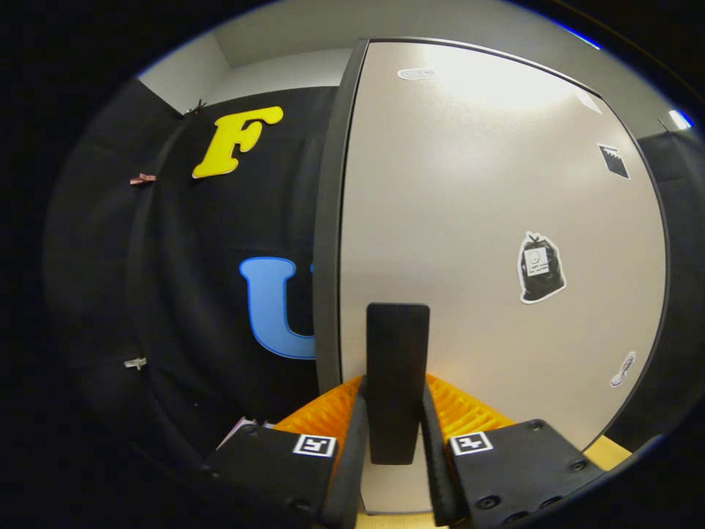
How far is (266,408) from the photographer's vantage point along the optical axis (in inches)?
21.49

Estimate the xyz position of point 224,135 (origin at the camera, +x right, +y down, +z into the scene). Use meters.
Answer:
(-0.455, -0.492, 0.611)

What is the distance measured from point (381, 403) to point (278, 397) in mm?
606

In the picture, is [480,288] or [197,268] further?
[197,268]

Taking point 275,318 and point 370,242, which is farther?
point 275,318

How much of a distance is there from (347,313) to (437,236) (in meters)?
0.08

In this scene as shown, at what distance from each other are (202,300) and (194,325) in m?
0.09

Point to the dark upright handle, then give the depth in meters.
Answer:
(397, 367), 0.102 meters

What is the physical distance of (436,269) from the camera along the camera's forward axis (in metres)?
0.14

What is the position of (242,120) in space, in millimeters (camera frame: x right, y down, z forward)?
(-406, -563, 618)

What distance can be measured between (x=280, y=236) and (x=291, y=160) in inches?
10.04

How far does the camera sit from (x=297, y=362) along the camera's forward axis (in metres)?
0.56

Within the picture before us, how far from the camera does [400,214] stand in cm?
15.4

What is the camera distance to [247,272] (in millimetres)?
569

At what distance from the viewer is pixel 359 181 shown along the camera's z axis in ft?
0.53

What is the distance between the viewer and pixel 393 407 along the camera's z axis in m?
0.10

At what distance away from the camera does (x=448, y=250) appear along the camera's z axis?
0.14 metres

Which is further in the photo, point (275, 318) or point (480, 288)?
point (275, 318)
